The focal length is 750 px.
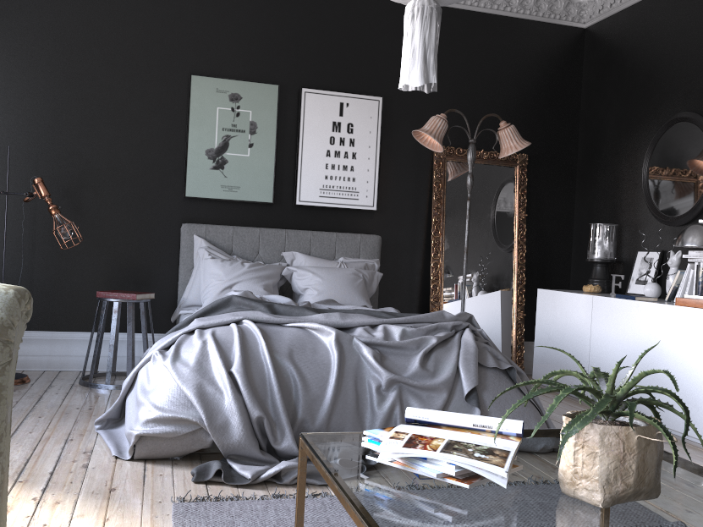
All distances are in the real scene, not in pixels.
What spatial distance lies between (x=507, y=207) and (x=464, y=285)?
1178 millimetres

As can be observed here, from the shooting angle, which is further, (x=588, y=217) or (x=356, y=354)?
(x=588, y=217)

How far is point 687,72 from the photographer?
19.7 ft

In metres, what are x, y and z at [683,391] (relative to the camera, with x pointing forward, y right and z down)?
(4.90, 2.21, 0.85)

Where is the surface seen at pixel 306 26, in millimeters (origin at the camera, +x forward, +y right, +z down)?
(6839, -404, -2147)

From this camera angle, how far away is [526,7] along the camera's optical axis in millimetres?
7318

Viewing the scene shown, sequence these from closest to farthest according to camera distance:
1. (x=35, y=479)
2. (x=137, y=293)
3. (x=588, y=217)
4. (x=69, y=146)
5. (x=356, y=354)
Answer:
(x=35, y=479) → (x=356, y=354) → (x=137, y=293) → (x=69, y=146) → (x=588, y=217)

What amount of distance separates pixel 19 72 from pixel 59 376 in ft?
8.22

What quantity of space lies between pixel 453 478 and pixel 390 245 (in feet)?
17.6

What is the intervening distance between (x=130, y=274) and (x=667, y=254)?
14.5ft

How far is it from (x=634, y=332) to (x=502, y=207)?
2200 millimetres

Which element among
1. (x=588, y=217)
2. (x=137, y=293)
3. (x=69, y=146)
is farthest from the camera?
(x=588, y=217)

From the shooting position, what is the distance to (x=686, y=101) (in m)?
6.00

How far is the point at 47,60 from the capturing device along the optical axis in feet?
20.7

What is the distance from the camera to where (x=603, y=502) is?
1.70 m

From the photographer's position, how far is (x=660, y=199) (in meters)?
6.21

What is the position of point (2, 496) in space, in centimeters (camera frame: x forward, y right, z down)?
(253, -115, 77)

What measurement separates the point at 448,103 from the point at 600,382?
5668 mm

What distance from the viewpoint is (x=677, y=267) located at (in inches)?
219

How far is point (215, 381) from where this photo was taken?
3917 mm

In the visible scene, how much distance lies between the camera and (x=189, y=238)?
21.3 feet

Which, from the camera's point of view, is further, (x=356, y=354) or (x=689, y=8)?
(x=689, y=8)

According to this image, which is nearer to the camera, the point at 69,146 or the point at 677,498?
the point at 677,498
